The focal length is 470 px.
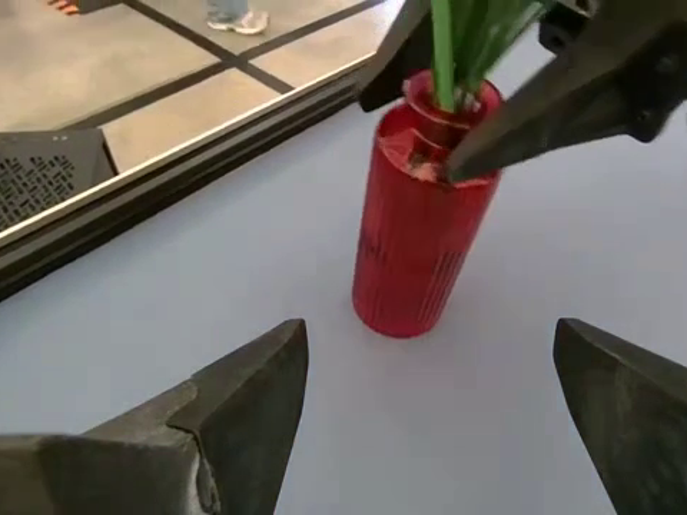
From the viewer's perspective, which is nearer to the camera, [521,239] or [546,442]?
[546,442]

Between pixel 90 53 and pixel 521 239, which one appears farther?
pixel 90 53

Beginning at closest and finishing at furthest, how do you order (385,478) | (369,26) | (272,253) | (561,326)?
1. (561,326)
2. (385,478)
3. (272,253)
4. (369,26)

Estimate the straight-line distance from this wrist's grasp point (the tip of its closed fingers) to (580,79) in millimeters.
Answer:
89

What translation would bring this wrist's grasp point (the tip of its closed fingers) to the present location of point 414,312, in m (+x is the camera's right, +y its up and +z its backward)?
(0.014, -0.007, -0.121)

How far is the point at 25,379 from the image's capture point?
0.742 feet

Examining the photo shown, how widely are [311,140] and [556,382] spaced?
238 millimetres

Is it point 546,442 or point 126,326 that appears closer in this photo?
point 546,442

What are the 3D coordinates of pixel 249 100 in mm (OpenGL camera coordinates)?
(-364, 617, -1873)

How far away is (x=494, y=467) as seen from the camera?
0.686ft

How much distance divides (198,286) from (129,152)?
5.065 ft

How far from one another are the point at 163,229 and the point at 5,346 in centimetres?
9.6

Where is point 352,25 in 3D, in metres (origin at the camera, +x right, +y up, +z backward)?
(0.052, 1.189, -2.379)

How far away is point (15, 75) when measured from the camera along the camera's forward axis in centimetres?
185.3

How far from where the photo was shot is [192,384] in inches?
2.99

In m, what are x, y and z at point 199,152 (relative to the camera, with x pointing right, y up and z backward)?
(-0.094, 0.070, -0.318)

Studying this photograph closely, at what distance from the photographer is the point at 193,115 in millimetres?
1782

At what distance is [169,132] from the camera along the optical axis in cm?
170.9

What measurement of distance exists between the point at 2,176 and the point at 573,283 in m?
0.760

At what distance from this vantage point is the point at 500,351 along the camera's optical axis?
9.78 inches

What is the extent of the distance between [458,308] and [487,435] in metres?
0.074

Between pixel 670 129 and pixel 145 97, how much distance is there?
6.019ft

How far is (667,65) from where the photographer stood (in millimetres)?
127

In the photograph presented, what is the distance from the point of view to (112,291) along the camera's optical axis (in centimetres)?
26.0

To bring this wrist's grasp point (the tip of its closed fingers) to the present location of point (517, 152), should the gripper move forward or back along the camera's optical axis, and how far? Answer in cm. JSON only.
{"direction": "forward", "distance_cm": 3.3}

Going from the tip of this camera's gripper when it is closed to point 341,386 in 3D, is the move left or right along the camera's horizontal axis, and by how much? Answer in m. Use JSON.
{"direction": "left", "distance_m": 0.022}

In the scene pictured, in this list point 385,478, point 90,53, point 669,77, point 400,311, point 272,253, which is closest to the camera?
point 669,77
